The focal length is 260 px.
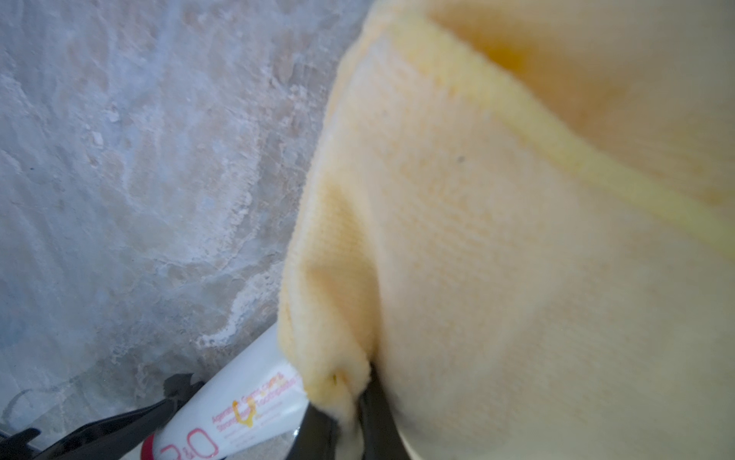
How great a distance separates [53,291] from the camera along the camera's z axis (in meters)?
0.171

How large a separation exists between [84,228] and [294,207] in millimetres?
132

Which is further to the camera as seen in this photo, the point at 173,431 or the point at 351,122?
the point at 173,431

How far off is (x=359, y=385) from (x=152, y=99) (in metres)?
0.125

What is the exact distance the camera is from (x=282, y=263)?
108 mm

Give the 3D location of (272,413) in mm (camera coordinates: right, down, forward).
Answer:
(-37, 76, 115)

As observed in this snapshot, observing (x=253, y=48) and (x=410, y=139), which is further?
(x=253, y=48)

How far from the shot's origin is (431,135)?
2.27 inches

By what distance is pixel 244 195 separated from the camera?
10.4 cm

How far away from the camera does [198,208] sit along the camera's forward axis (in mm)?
112

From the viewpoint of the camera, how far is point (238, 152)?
9.9 cm

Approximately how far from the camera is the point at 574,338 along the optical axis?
65 mm

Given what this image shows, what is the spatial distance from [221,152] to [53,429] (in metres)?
0.363

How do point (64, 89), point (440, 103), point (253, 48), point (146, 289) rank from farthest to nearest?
point (146, 289) → point (64, 89) → point (253, 48) → point (440, 103)

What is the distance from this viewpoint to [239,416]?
0.389 feet

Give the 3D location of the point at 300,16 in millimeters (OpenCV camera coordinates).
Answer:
(-17, -60, 78)

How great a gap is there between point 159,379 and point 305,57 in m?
0.199
